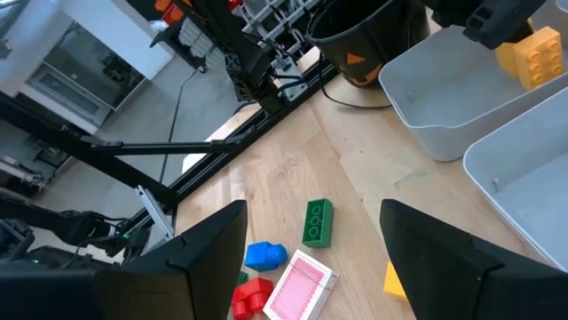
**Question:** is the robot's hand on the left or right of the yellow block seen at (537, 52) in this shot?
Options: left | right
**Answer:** left

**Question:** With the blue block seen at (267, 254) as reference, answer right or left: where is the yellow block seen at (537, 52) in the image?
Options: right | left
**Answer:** right

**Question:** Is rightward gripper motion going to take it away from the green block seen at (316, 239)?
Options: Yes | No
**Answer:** No

